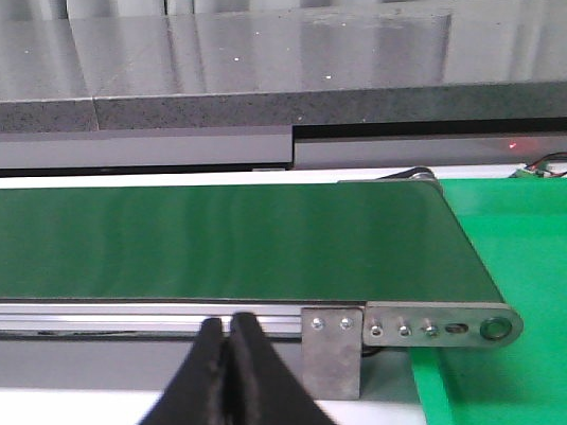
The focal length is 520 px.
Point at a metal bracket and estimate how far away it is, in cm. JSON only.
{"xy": [334, 347], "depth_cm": 29.9}
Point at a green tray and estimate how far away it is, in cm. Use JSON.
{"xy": [502, 394], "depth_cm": 30.9}
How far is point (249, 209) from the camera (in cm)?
39.2
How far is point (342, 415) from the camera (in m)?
0.310
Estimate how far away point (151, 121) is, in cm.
59.5
